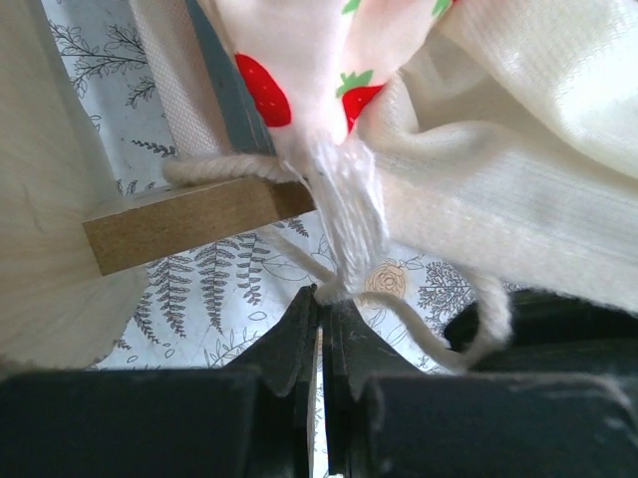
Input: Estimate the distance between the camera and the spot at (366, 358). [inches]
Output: 3.2
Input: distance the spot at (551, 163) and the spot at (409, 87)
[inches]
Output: 1.3
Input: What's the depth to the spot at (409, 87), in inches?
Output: 3.5
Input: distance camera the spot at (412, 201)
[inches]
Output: 3.4
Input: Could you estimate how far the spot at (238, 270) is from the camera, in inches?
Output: 8.7
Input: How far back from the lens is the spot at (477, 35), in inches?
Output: 3.3
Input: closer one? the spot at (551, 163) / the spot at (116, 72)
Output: spot at (551, 163)
